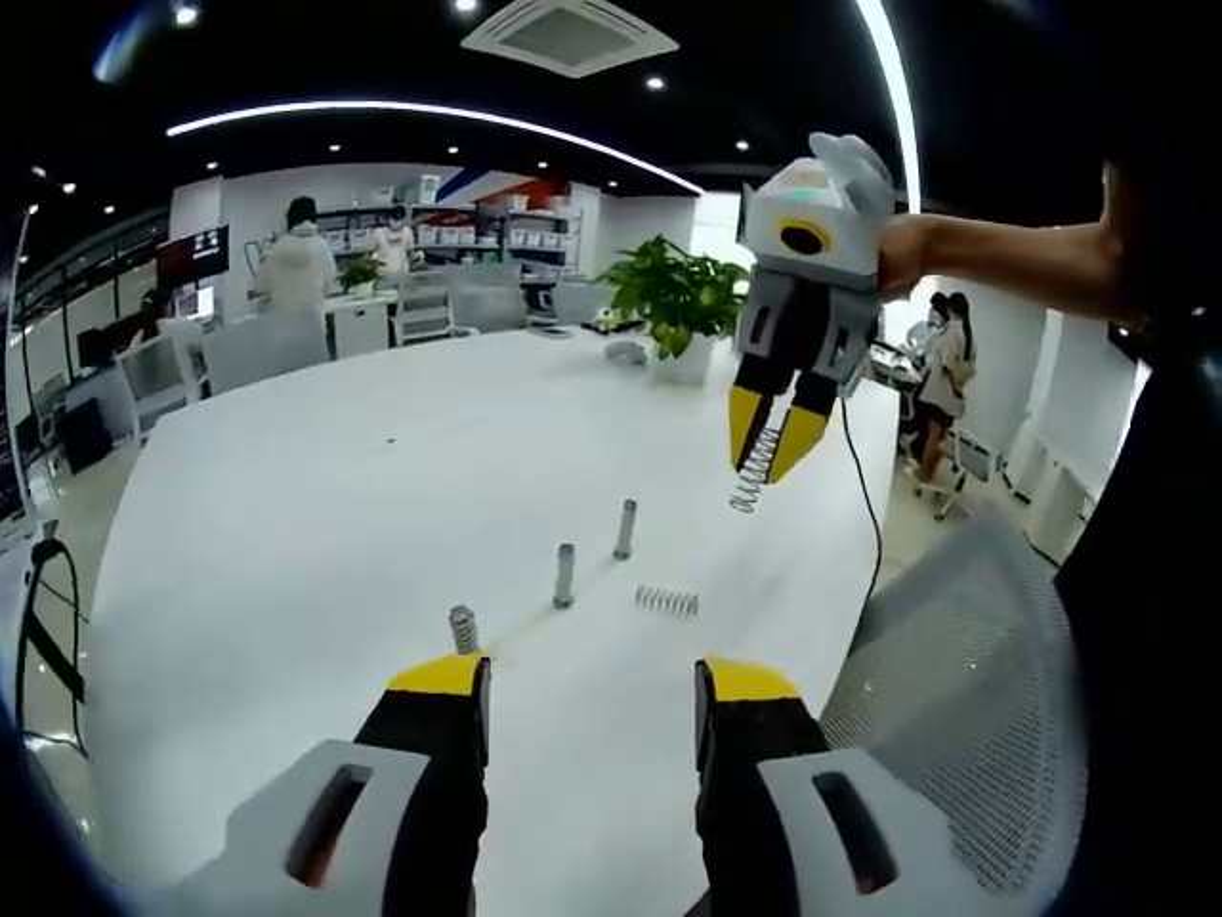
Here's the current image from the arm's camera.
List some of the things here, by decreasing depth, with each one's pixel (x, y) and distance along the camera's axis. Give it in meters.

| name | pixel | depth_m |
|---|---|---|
| green potted plant | [359, 276] | 2.762 |
| gray mesh chair | [422, 314] | 2.687 |
| gray mesh chair | [482, 297] | 2.106 |
| gray mesh chair | [571, 302] | 1.498 |
| green potted plant | [686, 300] | 0.785 |
| metal bolt | [566, 553] | 0.281 |

